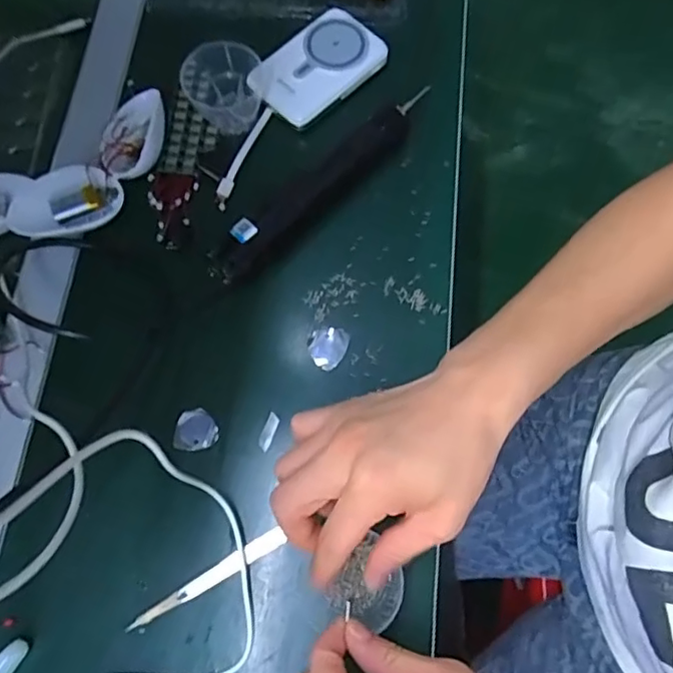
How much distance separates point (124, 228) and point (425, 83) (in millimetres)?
291

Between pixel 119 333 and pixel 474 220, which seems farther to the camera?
pixel 474 220

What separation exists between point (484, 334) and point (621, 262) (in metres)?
0.091

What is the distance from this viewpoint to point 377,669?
0.307 metres

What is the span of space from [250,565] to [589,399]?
0.334 metres

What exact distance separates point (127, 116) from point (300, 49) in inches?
6.17

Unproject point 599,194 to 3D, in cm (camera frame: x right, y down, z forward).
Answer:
(64.0, -34.4, 140.1)

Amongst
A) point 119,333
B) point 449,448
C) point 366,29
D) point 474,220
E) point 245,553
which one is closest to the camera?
point 449,448

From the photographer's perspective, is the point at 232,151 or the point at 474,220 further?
the point at 474,220

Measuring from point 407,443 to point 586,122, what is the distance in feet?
4.191

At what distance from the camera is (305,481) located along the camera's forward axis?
323 millimetres

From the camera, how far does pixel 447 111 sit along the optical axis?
515mm

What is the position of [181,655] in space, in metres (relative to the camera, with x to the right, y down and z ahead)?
(-0.101, 0.209, 0.384)

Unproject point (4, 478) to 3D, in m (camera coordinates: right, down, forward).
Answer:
(-0.233, 0.100, 0.417)

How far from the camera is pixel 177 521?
0.409 metres

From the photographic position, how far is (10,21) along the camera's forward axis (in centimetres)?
57.2

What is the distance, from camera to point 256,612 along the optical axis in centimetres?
39.1

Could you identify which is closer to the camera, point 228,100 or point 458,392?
point 458,392

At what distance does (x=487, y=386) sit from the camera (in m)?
0.320

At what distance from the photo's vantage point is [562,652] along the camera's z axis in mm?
527

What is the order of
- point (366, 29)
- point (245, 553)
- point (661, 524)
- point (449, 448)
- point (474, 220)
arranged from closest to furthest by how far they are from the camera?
point (449, 448)
point (661, 524)
point (245, 553)
point (366, 29)
point (474, 220)

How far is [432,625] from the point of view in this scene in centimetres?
35.7

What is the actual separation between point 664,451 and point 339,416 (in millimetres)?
201
